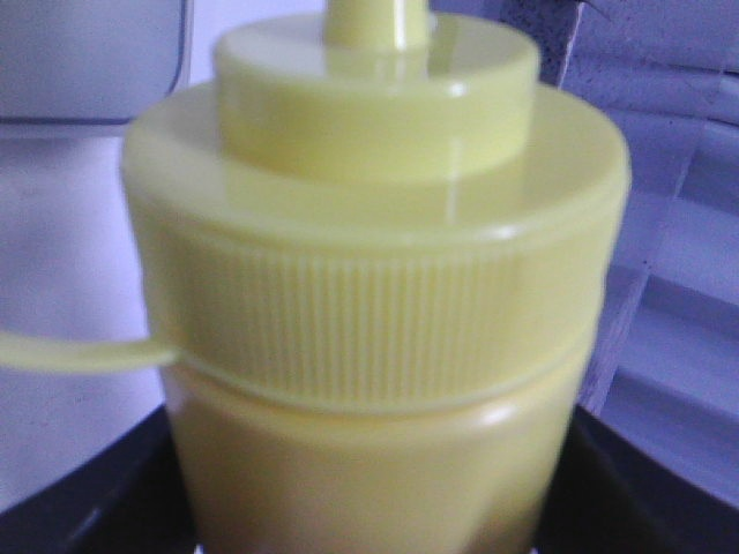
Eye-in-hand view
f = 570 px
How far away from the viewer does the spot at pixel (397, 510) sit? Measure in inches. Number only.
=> 3
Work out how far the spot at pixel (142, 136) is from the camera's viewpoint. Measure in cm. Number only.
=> 7
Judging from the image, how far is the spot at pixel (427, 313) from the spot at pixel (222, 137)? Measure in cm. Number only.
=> 3
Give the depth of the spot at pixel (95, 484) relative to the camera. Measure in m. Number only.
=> 0.07
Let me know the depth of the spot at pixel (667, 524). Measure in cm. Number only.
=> 6
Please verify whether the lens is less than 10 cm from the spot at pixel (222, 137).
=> yes
